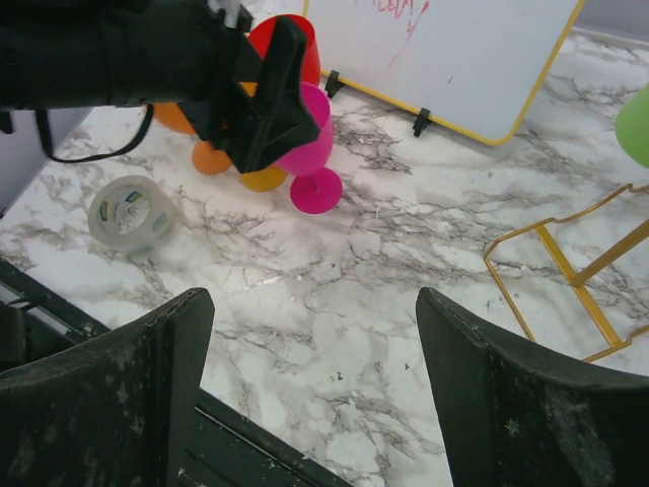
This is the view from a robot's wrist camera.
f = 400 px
**relative to the marble located at [316, 355], is the tape roll located at [132, 212] left or right in the picture?**
left

**Which direction on screen, down or up, brings the tape roll located at [132, 212] to the marble located at [316, 355]?**
down

**Would the tape roll located at [132, 212] turn out too wide for fingers spreading to 0.2 meters?**
nope

